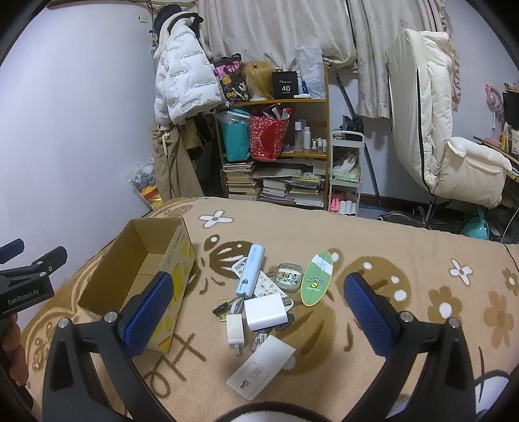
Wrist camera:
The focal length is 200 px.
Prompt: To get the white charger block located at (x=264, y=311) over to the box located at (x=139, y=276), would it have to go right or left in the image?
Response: Left

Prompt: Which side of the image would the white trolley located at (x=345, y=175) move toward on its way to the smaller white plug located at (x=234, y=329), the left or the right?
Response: Left

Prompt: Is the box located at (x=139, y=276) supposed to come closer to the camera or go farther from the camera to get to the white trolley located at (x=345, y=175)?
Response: Farther

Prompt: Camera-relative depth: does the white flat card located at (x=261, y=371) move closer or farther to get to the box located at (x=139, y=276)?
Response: Farther

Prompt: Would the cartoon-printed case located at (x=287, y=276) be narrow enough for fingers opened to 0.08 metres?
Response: Yes

